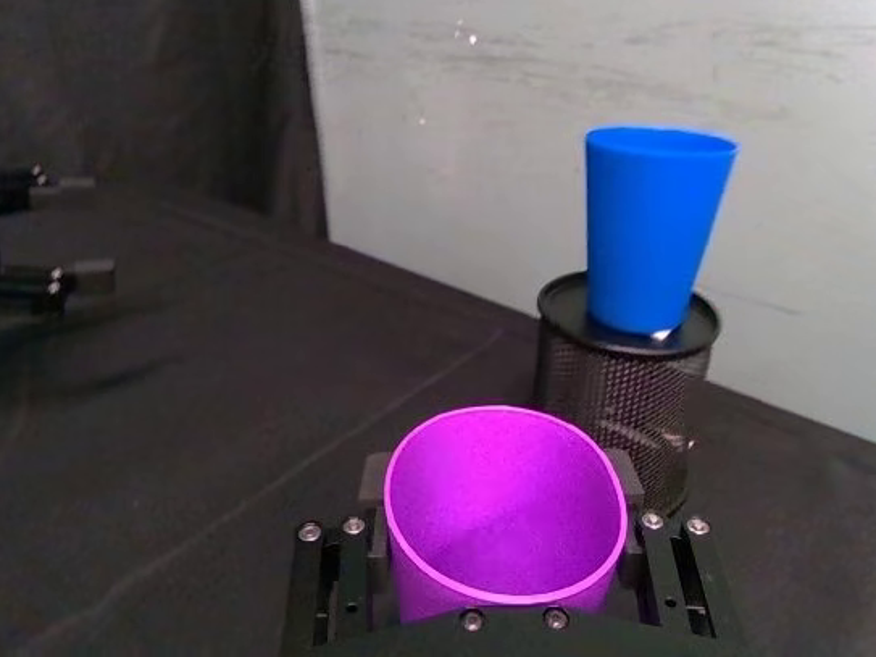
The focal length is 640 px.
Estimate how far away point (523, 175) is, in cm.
81.1
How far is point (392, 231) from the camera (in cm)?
101.4
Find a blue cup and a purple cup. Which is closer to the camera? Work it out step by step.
Blue cup: pixel (657, 181), depth ≈ 25.1 cm
Purple cup: pixel (504, 501), depth ≈ 16.8 cm
Depths: 16.8 < 25.1
Closer to the camera: purple cup
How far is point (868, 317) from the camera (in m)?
0.59
